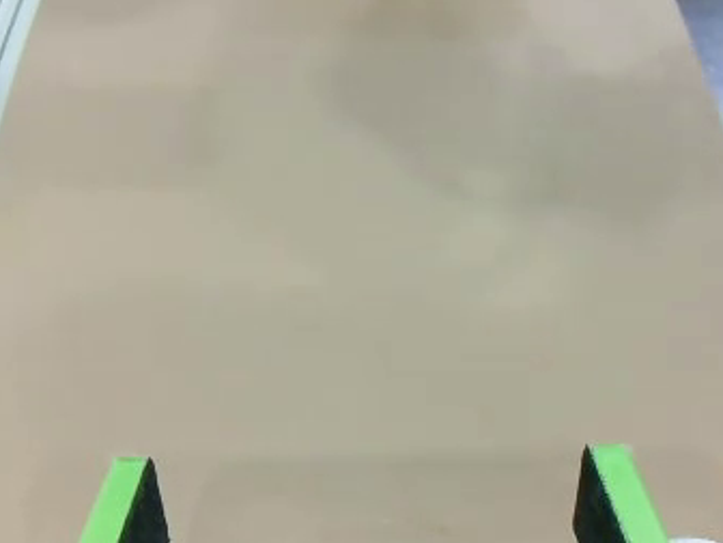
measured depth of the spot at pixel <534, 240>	542 millimeters.
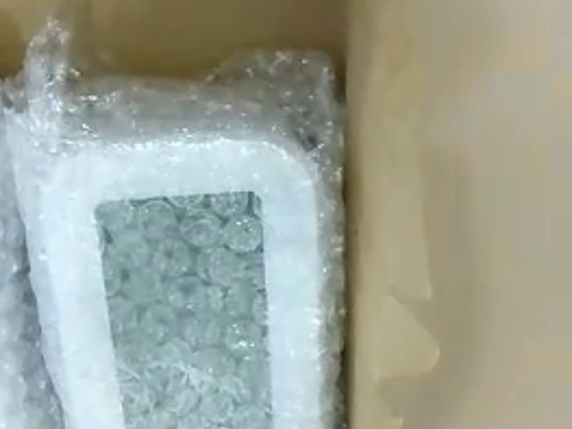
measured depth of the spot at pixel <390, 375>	180 millimeters.
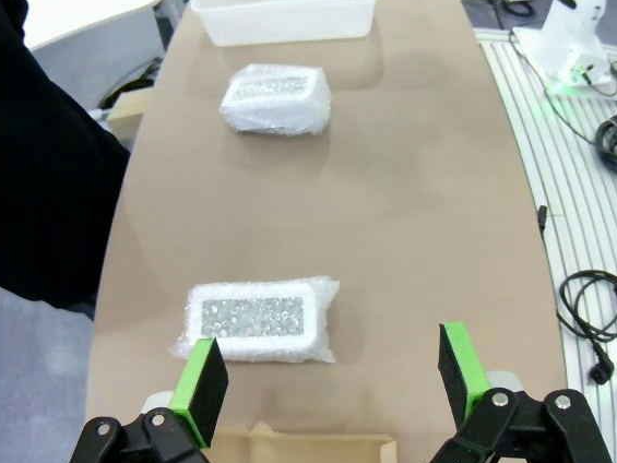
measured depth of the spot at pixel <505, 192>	496 millimeters.
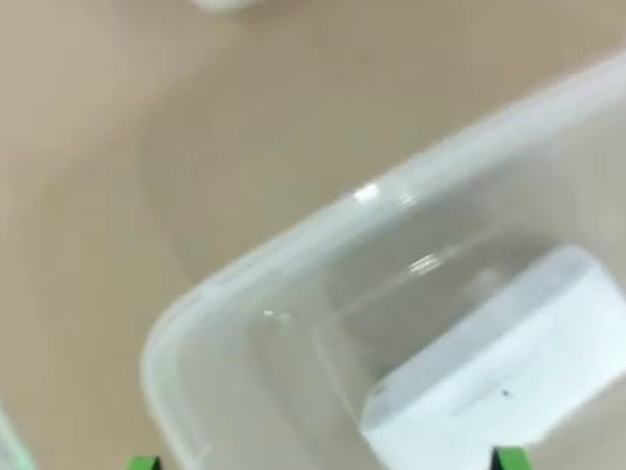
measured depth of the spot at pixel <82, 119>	345 millimeters.
